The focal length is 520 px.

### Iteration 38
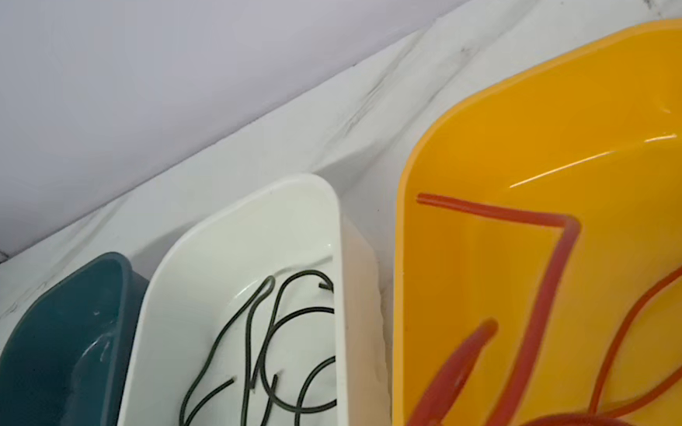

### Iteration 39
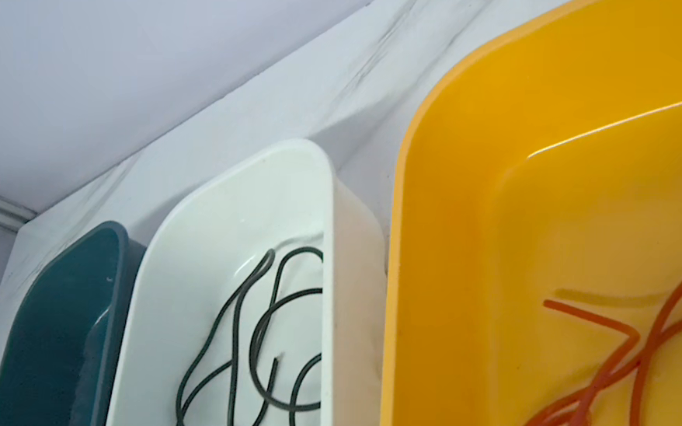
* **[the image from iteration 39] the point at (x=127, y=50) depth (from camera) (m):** 0.522
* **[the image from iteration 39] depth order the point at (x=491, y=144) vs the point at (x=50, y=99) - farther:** point at (x=50, y=99)
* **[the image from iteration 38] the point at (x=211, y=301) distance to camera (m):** 0.390
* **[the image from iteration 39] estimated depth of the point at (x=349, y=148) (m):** 0.362
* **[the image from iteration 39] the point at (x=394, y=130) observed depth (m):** 0.339
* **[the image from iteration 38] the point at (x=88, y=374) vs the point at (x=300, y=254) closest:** point at (x=300, y=254)
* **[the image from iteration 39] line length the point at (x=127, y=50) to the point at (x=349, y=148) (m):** 0.280
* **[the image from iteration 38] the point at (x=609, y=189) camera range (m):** 0.265
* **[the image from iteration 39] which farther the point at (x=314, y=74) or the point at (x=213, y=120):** point at (x=213, y=120)
